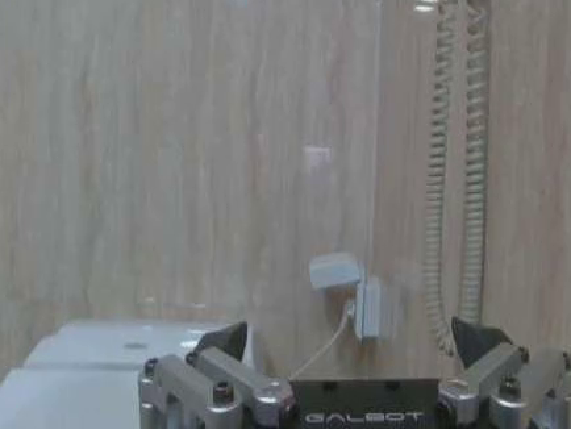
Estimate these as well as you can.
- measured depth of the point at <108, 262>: 103.6 cm
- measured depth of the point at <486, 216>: 38.3 cm
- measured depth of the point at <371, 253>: 98.7 cm
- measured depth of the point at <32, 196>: 104.4 cm
